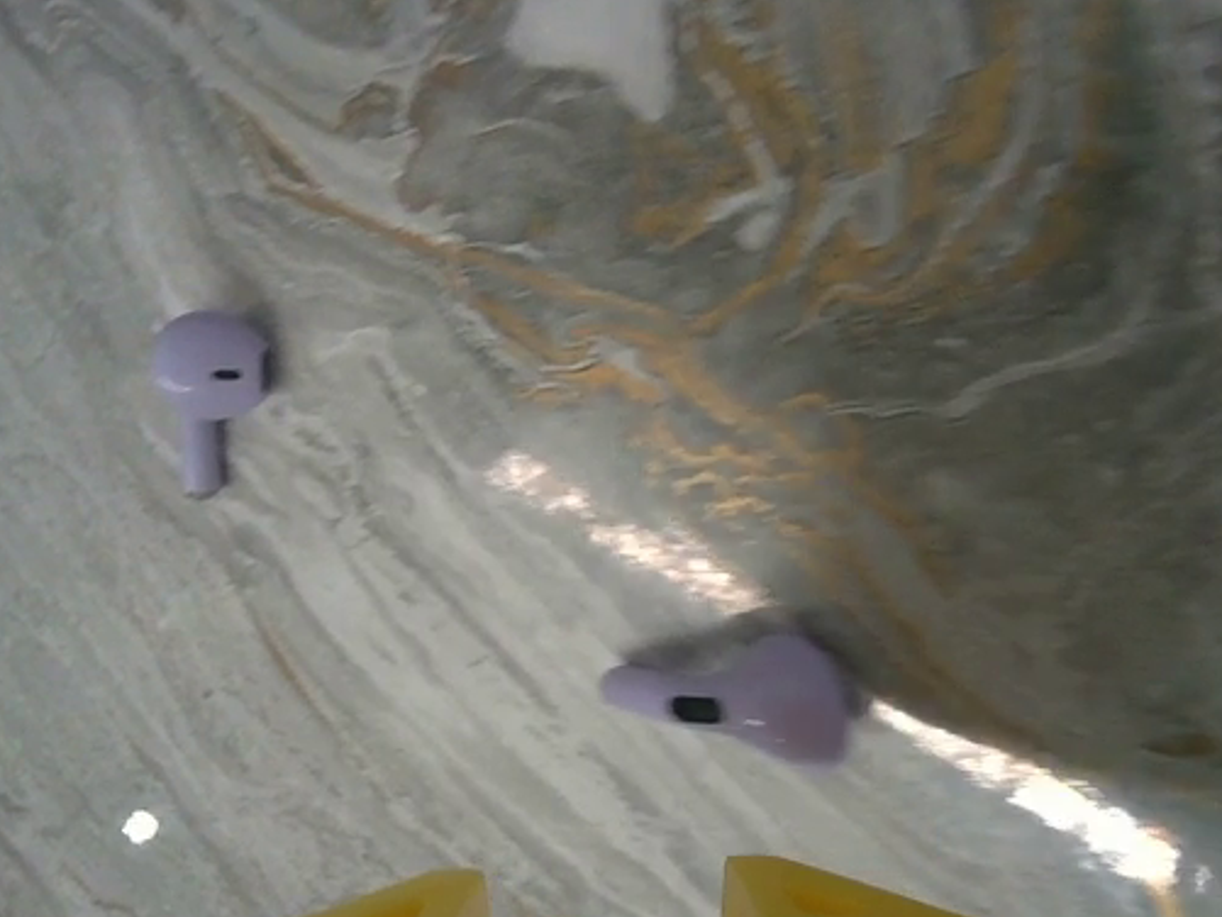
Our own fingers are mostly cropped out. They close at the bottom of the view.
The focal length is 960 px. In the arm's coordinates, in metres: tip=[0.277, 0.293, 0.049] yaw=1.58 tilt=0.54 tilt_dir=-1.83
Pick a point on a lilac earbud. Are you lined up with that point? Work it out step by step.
Lilac earbud: at (208, 371)
Going straight down, the gripper lands at: (738, 746)
Offset right in the picture ≈ -0.078 m
Offset up in the picture ≈ 0.046 m
Picture right, in the arm's axes = (cos(yaw), sin(yaw)) = (cos(1.58), sin(1.58)) = (-0.009, 1.000)
Picture up, in the arm's axes = (-sin(yaw), cos(yaw)) = (-1.000, -0.009)
Move = offset right * picture right + offset up * picture up = -0.078 * (-0.009, 1.000) + 0.046 * (-1.000, -0.009) = (-0.045, -0.078) m
New position = tip + move = (0.277, 0.293) + (-0.045, -0.078) = (0.232, 0.215) m
Distance to move = sqrt((-0.045)^2 + (-0.078)^2) = 0.090 m
Lined up (within 0.02 m)? 0.090 >= 0.02, so no
